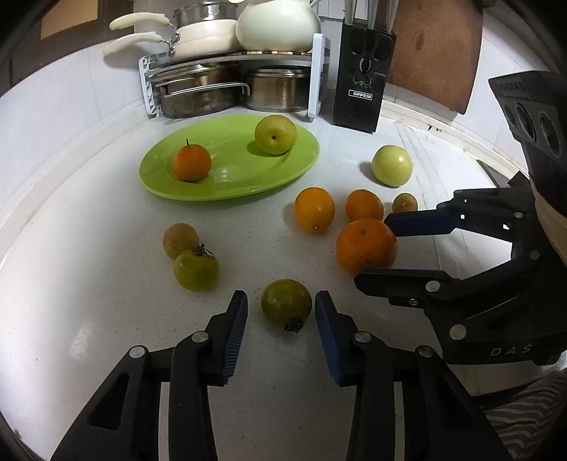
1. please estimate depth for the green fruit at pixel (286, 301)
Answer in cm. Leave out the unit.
11.1
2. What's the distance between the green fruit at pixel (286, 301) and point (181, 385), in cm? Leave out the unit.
7.0
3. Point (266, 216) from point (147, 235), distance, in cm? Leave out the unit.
10.8
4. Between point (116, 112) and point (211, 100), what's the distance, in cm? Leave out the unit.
23.3
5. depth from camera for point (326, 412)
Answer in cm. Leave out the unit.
9.0
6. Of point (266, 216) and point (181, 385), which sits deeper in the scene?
point (266, 216)
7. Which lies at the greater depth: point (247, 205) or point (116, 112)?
point (116, 112)
